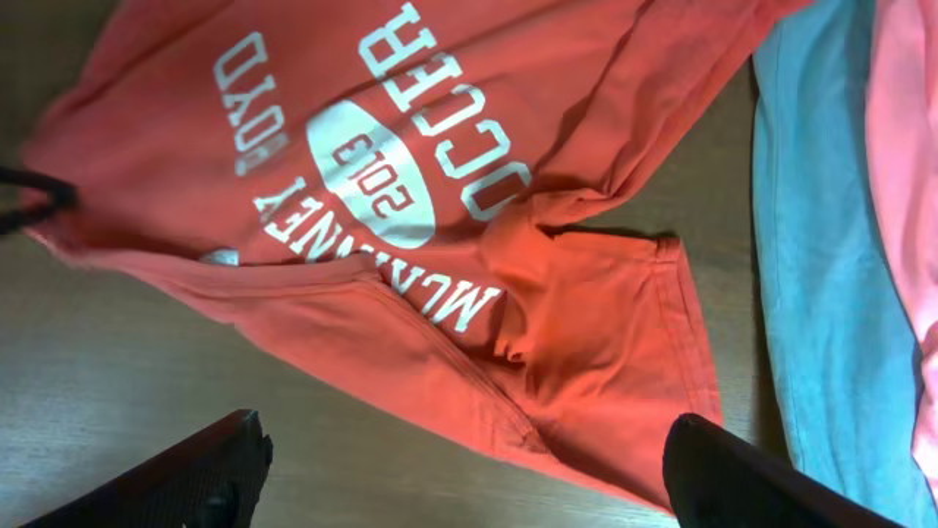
hand move to the salmon-pink garment @ (301, 144) ... left 0.124 m, up 0.005 m, forward 0.285 m
forward reach from the gripper tips to the grey-blue garment @ (842, 342) ... 0.191 m
the grey-blue garment @ (842, 342) left-right relation to gripper ... right
